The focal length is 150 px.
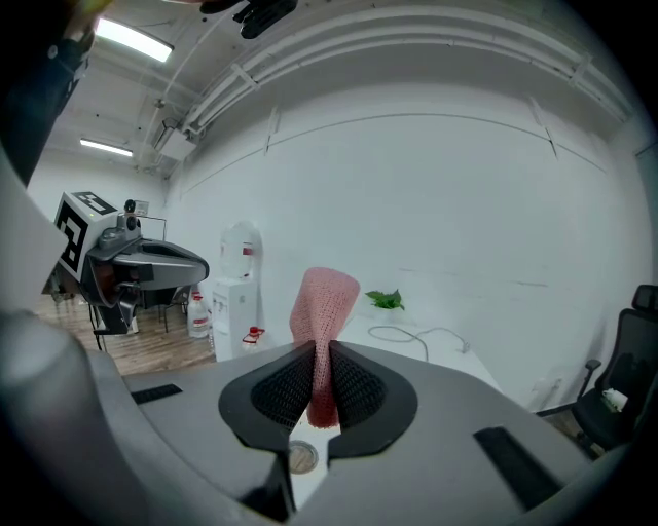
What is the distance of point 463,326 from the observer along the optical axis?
27.01 inches

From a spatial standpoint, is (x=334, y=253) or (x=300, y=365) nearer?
(x=300, y=365)

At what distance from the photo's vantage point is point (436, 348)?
53.6cm

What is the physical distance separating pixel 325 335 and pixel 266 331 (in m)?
1.393

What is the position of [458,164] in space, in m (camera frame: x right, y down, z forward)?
(0.815, -0.621, 0.704)

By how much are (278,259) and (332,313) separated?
3.864 ft

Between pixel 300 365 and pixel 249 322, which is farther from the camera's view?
pixel 249 322

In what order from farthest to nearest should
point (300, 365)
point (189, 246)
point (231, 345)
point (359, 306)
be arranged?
point (189, 246) → point (231, 345) → point (359, 306) → point (300, 365)

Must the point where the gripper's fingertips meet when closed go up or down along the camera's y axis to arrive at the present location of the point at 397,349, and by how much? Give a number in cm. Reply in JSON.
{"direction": "down", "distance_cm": 29.0}

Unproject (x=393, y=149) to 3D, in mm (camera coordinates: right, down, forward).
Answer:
(448, -781, 873)

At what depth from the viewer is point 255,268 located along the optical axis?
1329mm

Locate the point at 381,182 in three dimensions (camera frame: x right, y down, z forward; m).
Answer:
(0.351, -0.527, 0.904)

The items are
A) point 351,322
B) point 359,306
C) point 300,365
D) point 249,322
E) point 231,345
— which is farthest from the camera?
point 249,322

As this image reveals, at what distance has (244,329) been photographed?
3.863ft

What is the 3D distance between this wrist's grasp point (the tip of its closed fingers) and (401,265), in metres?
0.864

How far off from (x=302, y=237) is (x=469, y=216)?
1.087 m

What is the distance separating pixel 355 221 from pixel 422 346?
0.781 meters

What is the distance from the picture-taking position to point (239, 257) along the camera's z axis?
1.183m

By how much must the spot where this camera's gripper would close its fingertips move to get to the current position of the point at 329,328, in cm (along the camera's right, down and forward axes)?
(0.9, -0.7, 0.1)

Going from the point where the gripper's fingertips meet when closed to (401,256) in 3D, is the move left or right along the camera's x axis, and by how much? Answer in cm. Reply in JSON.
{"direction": "right", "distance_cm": 43.6}

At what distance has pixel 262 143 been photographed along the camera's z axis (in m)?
1.374

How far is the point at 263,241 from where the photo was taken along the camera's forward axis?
4.245 feet

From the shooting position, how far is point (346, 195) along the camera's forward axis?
0.995m

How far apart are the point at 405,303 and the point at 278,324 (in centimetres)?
98.0

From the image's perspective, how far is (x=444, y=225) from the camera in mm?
754

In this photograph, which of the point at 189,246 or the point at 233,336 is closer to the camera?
the point at 233,336

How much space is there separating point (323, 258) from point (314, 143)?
0.979 metres
